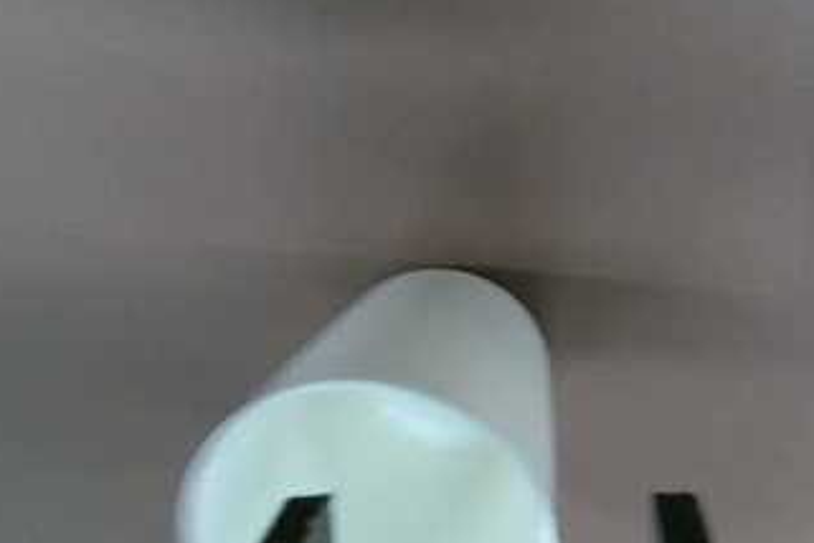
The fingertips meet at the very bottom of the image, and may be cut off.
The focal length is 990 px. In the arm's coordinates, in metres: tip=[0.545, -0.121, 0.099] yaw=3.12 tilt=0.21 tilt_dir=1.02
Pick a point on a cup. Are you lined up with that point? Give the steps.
Cup: at (386, 511)
Where the gripper would land: (517, 432)
Gap right in the image: about -0.038 m
Gap up in the image: about -0.043 m
Image right, in the arm's axes = (cos(yaw), sin(yaw)) = (cos(3.12), sin(3.12)) = (-1.000, 0.022)
Image up, in the arm's axes = (-sin(yaw), cos(yaw)) = (-0.022, -1.000)
Move = gap right * image right + gap up * image up = -0.038 * (-1.000, 0.022) + (-0.043) * (-0.022, -1.000) = (0.039, 0.042) m
Target = tip + move = (0.545, -0.121) + (0.039, 0.042) = (0.584, -0.079) m
Length of the move = sqrt(0.039^2 + 0.042^2) = 0.057 m
Lined up (within 0.02 m)? 0.057 >= 0.02, so no
